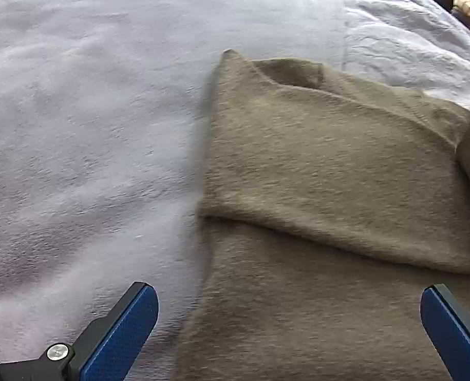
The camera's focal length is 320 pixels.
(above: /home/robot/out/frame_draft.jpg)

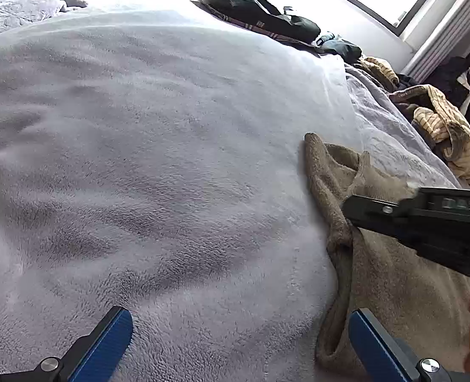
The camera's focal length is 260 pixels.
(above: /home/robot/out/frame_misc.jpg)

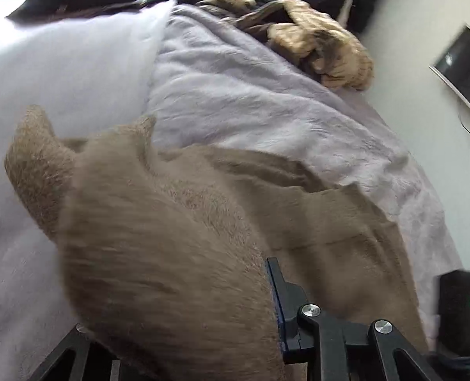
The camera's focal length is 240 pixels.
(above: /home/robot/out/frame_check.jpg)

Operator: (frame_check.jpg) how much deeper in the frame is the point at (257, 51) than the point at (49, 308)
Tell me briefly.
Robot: 38.7 cm.
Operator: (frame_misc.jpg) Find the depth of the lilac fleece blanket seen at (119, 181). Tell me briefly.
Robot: 14.7 cm.
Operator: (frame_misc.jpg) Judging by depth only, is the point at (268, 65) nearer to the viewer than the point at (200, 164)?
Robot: no
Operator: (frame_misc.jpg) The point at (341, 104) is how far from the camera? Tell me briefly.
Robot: Approximately 45.9 cm.
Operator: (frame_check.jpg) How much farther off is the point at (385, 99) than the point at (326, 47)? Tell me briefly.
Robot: Just about 77.4 cm.
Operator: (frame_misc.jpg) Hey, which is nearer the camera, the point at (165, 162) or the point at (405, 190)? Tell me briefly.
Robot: Should be the point at (165, 162).
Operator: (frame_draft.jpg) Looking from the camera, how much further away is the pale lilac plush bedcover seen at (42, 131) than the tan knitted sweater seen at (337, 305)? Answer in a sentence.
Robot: Depth difference is 2.6 cm.
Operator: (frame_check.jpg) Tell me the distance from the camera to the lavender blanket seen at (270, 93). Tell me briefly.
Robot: Maybe 36.9 cm.
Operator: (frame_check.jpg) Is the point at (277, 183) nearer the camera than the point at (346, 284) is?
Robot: no
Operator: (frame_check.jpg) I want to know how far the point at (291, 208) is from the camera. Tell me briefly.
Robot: Roughly 24.2 cm.
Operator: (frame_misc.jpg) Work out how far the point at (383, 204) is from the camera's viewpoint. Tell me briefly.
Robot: Estimated at 15.9 cm.
